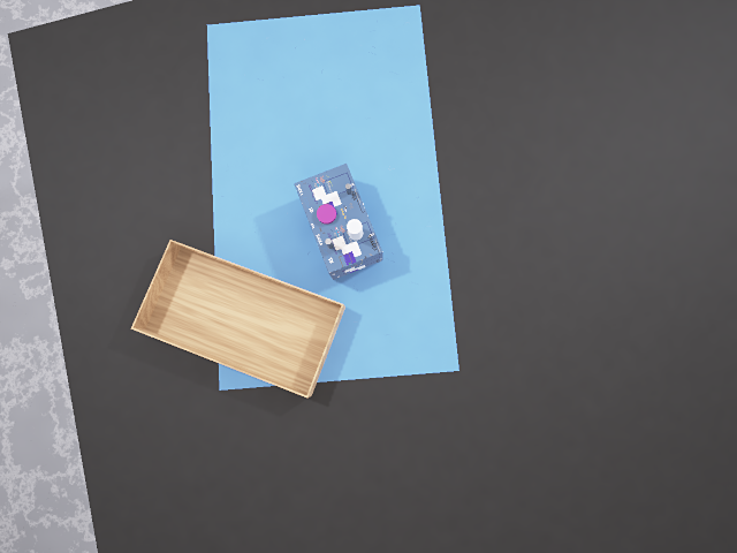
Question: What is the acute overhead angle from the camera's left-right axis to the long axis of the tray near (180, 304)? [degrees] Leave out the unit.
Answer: 21

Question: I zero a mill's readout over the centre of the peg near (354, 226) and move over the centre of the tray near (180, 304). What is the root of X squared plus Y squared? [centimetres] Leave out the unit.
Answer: 18.8

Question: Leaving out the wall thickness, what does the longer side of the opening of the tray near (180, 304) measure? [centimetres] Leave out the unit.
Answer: 24.5

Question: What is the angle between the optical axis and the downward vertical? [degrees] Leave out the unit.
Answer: 9

